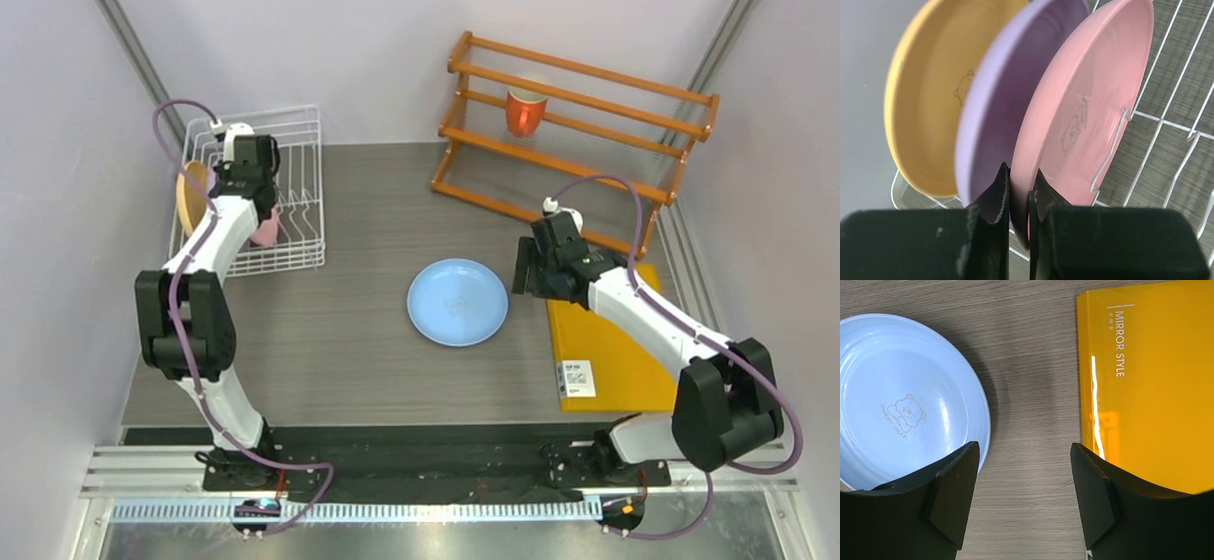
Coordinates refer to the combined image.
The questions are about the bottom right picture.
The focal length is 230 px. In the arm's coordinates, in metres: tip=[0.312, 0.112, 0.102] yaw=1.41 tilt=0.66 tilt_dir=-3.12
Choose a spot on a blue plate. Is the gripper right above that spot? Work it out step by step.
Blue plate: at (904, 396)
Going straight down, the gripper lands at: (1036, 418)
Error right in the picture ≈ -0.138 m
Error up in the picture ≈ 0.020 m
Picture right, in the arm's axes = (cos(yaw), sin(yaw)) = (cos(1.41), sin(1.41)) = (0.160, 0.987)
Picture up, in the arm's axes = (-sin(yaw), cos(yaw)) = (-0.987, 0.160)
Move = error right × picture right + error up × picture up = -0.138 × (0.160, 0.987) + 0.020 × (-0.987, 0.160) = (-0.042, -0.133) m
Goal = tip + move = (0.312, 0.112) + (-0.042, -0.133) = (0.270, -0.021) m
Distance to move = √((-0.042)² + (-0.133)²) = 0.139 m
Lined up (within 0.02 m)? 0.139 ≥ 0.02, so no
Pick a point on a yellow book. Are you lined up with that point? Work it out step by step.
Yellow book: at (1155, 379)
Going straight down, the gripper lands at: (1036, 418)
Error right in the picture ≈ 0.104 m
Error up in the picture ≈ 0.042 m
Picture right, in the arm's axes = (cos(yaw), sin(yaw)) = (cos(1.41), sin(1.41)) = (0.160, 0.987)
Picture up, in the arm's axes = (-sin(yaw), cos(yaw)) = (-0.987, 0.160)
Move = error right × picture right + error up × picture up = 0.104 × (0.160, 0.987) + 0.042 × (-0.987, 0.160) = (-0.025, 0.109) m
Goal = tip + move = (0.312, 0.112) + (-0.025, 0.109) = (0.287, 0.221) m
Distance to move = √((-0.025)² + 0.109²) = 0.112 m
Lined up (within 0.02 m)? 0.112 ≥ 0.02, so no
